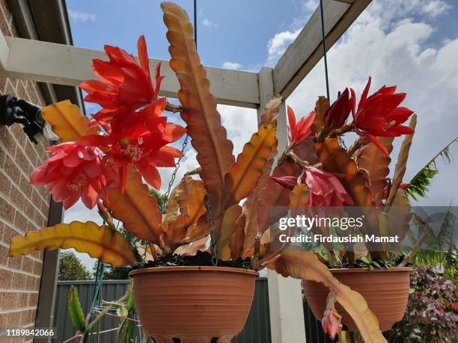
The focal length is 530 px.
### What's the end-to-end length of the pot rim @ (191,268), in inches?
around 9.9 in

### width check, the yellow-orange leaf @ (77,240) vs 4 in: is it wider
(Y/N)
N

### How far is the pot rim @ (191,268) from me, looking through this camera, in inches?
around 40.9 in

